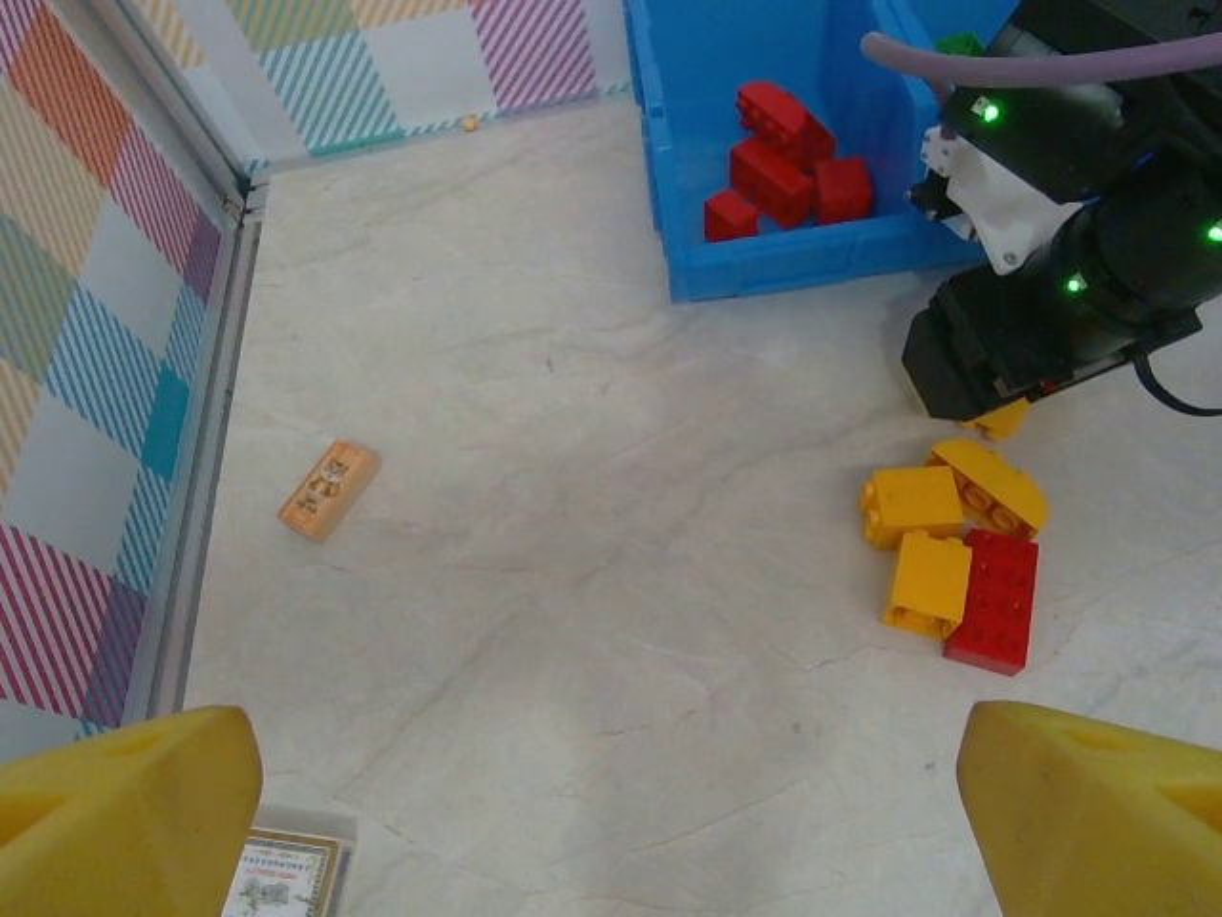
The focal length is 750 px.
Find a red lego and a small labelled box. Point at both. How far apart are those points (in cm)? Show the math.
Red lego: at (990, 640), depth ≈ 34.4 cm
Small labelled box: at (340, 476), depth ≈ 45.0 cm
Difference in the image plane ≈ 34.4 cm
Depth difference = 45.0 − 34.4 = 10.6 cm
Distance = √(difference in the image plane² + depth difference²) = √(34.4² + 10.6²) = 36.0 cm
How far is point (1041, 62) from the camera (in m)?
0.221
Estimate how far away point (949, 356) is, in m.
0.366
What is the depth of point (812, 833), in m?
0.333
